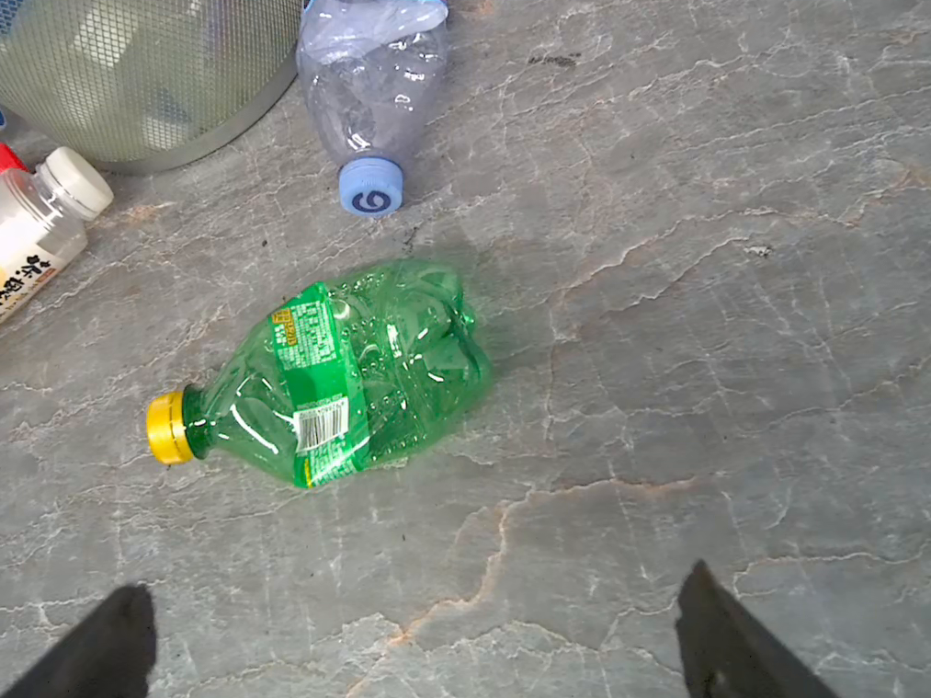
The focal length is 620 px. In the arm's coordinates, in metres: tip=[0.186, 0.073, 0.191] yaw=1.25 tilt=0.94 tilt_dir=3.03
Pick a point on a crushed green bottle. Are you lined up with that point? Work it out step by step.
Crushed green bottle: pixel (335, 376)
Spot straight below the gripper: (531, 593)
Offset right in the picture: about -0.076 m
Offset up in the picture: about 0.082 m
Picture right, in the arm's axes = (cos(yaw), sin(yaw)) = (cos(1.25), sin(1.25)) = (0.315, 0.949)
Picture up, in the arm's axes = (-sin(yaw), cos(yaw)) = (-0.949, 0.315)
Move = offset right * picture right + offset up * picture up = -0.076 * (0.315, 0.949) + 0.082 * (-0.949, 0.315) = (-0.102, -0.046) m
Goal = tip + move = (0.186, 0.073) + (-0.102, -0.046) = (0.084, 0.027) m
Length of the move = sqrt((-0.102)^2 + (-0.046)^2) = 0.112 m
Lined up (within 0.02 m)? 0.112 >= 0.02, so no
